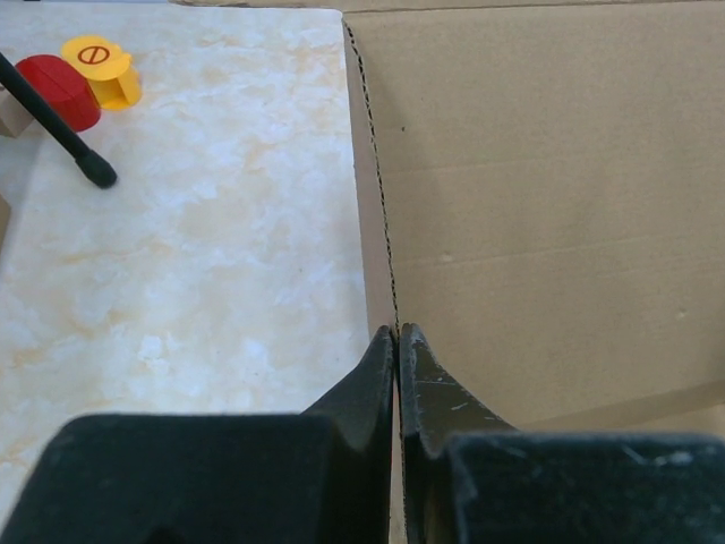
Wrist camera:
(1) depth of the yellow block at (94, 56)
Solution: 39.8 centimetres
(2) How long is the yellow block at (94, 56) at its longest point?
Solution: 6.9 centimetres
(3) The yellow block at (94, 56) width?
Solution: 3.9 centimetres
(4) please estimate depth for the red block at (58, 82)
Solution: 37.9 centimetres
